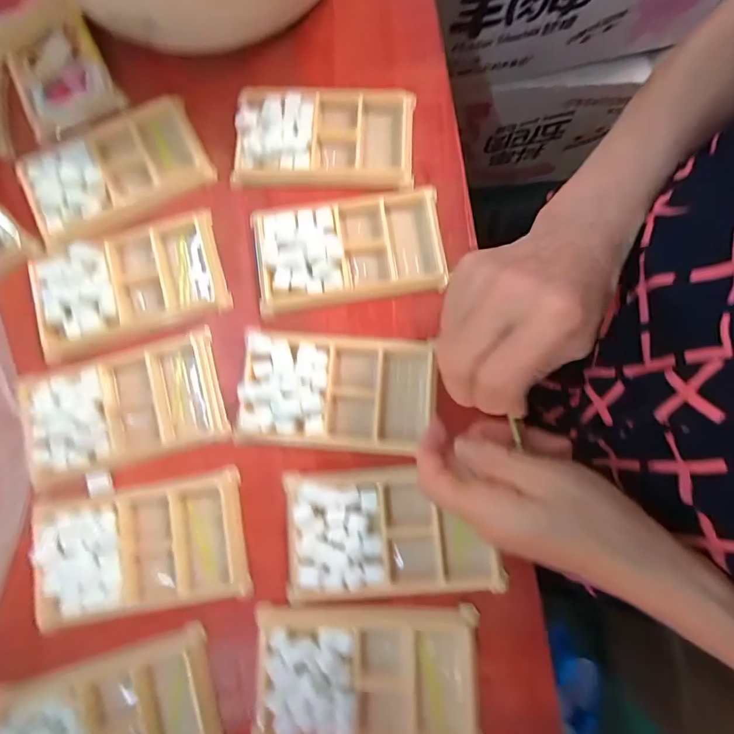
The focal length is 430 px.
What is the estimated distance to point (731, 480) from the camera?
0.18 m

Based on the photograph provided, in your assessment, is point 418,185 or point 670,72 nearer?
point 670,72

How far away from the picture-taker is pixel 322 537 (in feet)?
0.92

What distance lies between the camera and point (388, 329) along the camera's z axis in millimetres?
313

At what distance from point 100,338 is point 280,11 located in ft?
0.90

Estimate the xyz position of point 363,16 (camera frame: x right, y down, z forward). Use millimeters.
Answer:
(-3, -288, 355)

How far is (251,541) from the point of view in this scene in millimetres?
286

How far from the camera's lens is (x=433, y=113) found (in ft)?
1.10

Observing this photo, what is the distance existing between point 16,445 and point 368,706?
0.28 meters

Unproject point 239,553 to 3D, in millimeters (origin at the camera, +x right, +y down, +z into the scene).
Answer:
(-83, 121, 282)

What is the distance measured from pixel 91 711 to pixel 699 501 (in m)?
0.36

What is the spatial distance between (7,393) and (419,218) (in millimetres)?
316

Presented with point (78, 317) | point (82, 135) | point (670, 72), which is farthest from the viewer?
point (82, 135)

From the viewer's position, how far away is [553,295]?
0.625 ft

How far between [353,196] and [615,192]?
0.560 ft

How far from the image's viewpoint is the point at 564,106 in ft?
2.66

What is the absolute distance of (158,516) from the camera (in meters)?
0.28

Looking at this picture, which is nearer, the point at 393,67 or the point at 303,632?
the point at 303,632

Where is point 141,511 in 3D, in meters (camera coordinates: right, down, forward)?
(-0.149, 0.096, 0.286)

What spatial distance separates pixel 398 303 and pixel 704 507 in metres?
0.21

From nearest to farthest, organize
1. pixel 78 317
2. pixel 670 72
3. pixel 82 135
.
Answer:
pixel 670 72 → pixel 78 317 → pixel 82 135

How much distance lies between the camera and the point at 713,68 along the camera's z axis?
23.7cm
